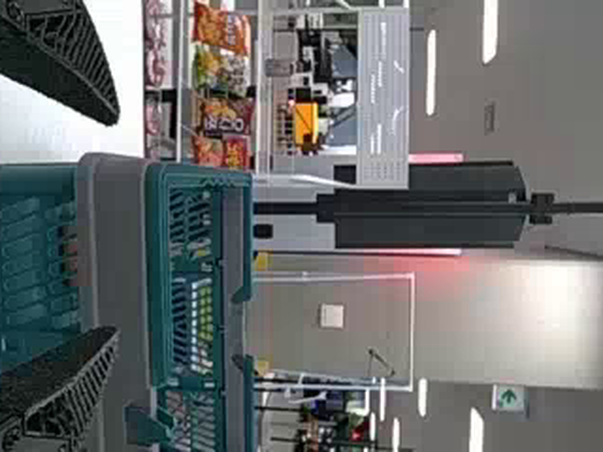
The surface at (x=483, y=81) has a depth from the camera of 4.3 m.
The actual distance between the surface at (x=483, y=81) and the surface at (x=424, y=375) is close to 3.3 m.
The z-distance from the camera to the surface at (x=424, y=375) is 2.3 m.
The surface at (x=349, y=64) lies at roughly 8.1 m from the camera.
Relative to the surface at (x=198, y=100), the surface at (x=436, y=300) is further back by 0.8 m.
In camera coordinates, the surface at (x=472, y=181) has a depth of 1.6 m.
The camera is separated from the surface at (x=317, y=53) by 8.0 m.
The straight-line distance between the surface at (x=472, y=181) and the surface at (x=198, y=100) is 1.1 m.
